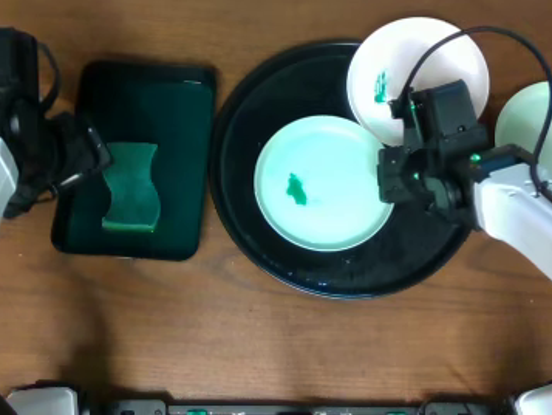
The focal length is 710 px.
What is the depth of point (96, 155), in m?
0.737
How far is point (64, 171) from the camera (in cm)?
71.5
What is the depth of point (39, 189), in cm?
71.3
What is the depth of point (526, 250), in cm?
58.3
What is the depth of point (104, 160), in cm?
73.6
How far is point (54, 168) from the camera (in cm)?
69.3
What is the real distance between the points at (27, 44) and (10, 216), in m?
0.195
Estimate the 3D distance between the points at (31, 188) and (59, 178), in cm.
3.0
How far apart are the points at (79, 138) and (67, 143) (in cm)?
1.3
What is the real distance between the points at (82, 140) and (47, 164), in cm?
5.8
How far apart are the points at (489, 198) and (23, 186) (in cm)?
44.8
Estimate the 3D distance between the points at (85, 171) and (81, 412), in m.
0.239
